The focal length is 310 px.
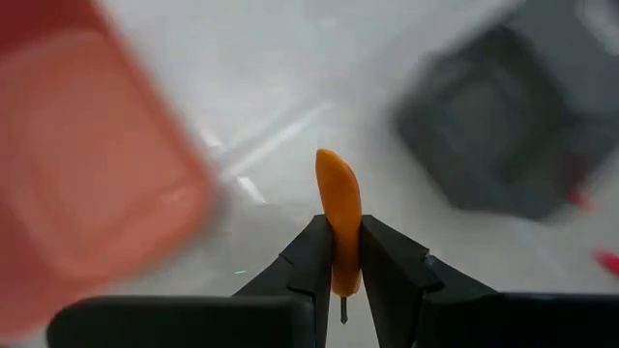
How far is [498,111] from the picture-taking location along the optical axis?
298 millimetres

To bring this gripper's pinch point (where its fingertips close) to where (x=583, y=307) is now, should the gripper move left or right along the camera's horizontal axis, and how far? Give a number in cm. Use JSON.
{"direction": "right", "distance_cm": 2.0}

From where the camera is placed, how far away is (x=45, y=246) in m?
0.218

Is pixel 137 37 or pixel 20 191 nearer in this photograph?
pixel 20 191

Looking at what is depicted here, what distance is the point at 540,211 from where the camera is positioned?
218mm

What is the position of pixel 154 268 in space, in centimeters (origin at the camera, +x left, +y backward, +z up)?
(12.0, -23.6, -6.9)

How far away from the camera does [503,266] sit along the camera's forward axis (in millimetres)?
282

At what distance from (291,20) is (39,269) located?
26.8 cm

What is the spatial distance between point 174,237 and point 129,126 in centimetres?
9.4

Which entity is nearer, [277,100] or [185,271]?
[185,271]

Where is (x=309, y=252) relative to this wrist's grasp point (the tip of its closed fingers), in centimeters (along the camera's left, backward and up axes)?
(1.1, 3.4, 0.1)

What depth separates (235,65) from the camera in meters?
0.264

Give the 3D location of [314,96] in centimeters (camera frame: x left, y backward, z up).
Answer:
(-0.2, -27.2, 7.1)

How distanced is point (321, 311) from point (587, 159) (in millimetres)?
275

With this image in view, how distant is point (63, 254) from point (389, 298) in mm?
249

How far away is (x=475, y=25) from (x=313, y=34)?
0.540 feet

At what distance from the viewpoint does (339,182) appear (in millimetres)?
96

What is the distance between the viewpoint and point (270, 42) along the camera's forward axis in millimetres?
271

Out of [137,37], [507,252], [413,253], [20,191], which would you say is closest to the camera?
[413,253]

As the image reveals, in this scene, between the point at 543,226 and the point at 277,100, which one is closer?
the point at 277,100

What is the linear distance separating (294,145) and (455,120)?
152 millimetres

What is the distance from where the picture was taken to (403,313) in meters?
0.064

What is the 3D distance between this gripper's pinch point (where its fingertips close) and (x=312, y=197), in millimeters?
153

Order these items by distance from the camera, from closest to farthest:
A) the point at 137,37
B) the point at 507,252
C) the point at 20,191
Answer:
1. the point at 20,191
2. the point at 137,37
3. the point at 507,252

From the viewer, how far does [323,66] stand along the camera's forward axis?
277 millimetres

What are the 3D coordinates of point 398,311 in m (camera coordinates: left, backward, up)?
(-0.018, -0.066, -0.029)

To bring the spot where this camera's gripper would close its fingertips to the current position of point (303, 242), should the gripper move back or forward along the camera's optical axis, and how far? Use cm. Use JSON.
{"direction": "back", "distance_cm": 2.9}
